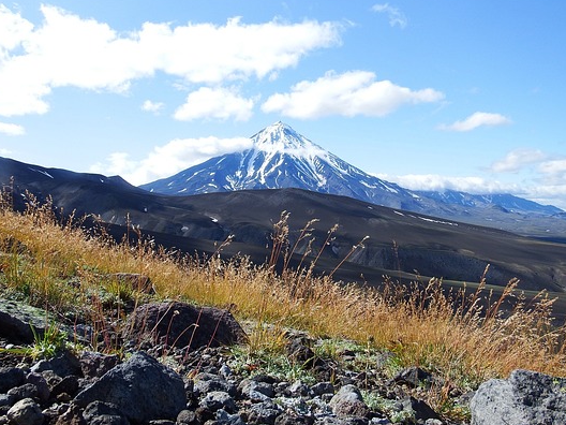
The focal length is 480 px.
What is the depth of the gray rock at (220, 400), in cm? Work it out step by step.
Endpoints: (199, 400), (235, 403)
Actual size ≈ 20.8 cm
Apparent size = √((235 − 199)² + (403 − 400)²) = 36 px
Distance from the camera = focal length × actual size ÷ apparent size = 480 × 20.8 ÷ 36 = 277.3 cm
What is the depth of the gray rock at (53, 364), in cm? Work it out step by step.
Endpoints: (29, 369), (80, 365)
Actual size ≈ 30.6 cm
Apparent size = √((80 − 29)² + (369 − 365)²) = 51 px
Distance from the camera = focal length × actual size ÷ apparent size = 480 × 30.6 ÷ 51 = 288.0 cm
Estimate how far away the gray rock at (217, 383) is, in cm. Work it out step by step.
Endpoints: (193, 385), (236, 387)
Actual size ≈ 28.0 cm
Apparent size = √((236 − 193)² + (387 − 385)²) = 43 px
Distance from the camera = focal length × actual size ÷ apparent size = 480 × 28.0 ÷ 43 = 312.6 cm
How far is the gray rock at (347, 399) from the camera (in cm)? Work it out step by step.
Endpoints: (329, 405), (367, 405)
Actual size ≈ 24.9 cm
Apparent size = 367 − 329 = 38 px
Distance from the camera = focal length × actual size ÷ apparent size = 480 × 24.9 ÷ 38 = 314.5 cm
